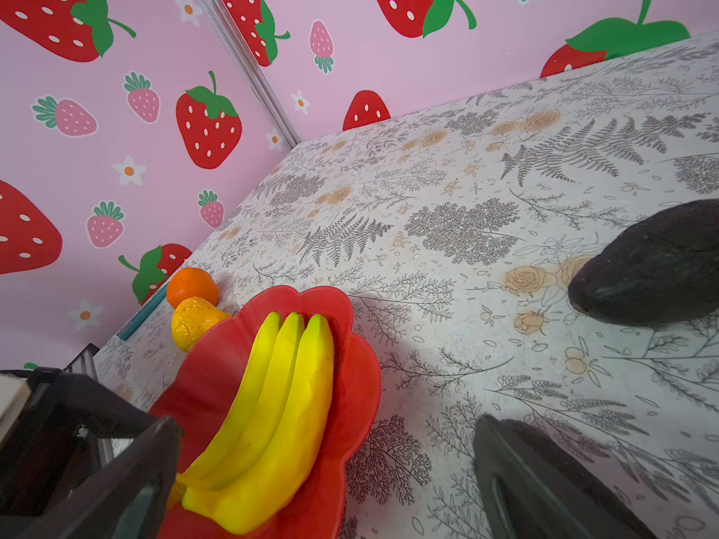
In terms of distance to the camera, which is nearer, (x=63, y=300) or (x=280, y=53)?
(x=63, y=300)

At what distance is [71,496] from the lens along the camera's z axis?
0.06 meters

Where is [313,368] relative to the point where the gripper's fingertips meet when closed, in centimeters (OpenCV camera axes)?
(-2.6, 2.3, 13.9)

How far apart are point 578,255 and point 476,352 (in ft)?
0.36

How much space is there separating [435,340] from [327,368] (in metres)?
0.09

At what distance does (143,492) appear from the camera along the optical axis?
0.08m

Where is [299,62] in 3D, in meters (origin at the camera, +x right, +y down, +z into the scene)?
(-0.148, -0.474, 0.720)

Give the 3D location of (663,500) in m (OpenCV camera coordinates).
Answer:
(0.141, 0.100, 0.159)

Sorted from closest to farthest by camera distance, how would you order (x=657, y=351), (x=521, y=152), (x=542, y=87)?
1. (x=657, y=351)
2. (x=521, y=152)
3. (x=542, y=87)

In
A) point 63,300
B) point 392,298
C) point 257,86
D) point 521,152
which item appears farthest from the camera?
point 257,86

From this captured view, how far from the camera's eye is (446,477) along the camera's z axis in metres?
0.20

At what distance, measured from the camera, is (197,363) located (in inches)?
12.47

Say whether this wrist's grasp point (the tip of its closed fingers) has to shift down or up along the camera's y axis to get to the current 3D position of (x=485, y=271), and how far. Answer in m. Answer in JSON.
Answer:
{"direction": "up", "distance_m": 0.048}

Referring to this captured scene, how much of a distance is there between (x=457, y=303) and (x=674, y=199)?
0.567 ft

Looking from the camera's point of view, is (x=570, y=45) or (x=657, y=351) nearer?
(x=657, y=351)

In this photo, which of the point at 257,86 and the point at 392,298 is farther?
the point at 257,86

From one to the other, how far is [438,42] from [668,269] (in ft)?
1.69

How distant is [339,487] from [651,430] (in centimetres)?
16.6

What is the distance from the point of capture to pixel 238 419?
0.25 m

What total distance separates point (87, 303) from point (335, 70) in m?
0.73

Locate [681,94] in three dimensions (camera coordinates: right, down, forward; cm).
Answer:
(30.7, -15.7, 32.4)

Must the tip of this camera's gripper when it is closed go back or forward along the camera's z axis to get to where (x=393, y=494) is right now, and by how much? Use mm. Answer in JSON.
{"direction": "forward", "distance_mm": 108}

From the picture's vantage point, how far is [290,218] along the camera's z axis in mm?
558

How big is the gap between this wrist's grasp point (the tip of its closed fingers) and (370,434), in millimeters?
156

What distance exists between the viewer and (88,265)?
1.939ft

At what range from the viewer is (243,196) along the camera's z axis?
830 mm

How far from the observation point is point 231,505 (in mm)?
184
